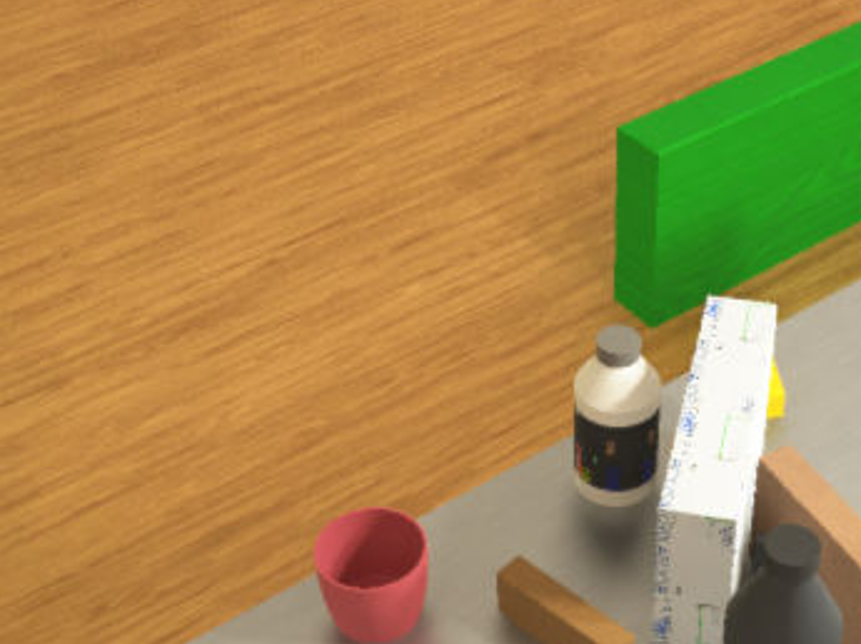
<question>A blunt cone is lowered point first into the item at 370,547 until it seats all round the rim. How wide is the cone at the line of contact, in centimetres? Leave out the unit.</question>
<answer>7</answer>
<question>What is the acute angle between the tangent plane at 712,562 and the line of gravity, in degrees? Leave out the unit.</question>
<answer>0</answer>
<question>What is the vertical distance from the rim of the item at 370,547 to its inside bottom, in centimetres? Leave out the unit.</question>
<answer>6</answer>
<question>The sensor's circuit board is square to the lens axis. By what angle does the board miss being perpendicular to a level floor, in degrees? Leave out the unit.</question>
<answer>39</answer>
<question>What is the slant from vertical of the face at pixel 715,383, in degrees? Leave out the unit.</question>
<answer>90</answer>
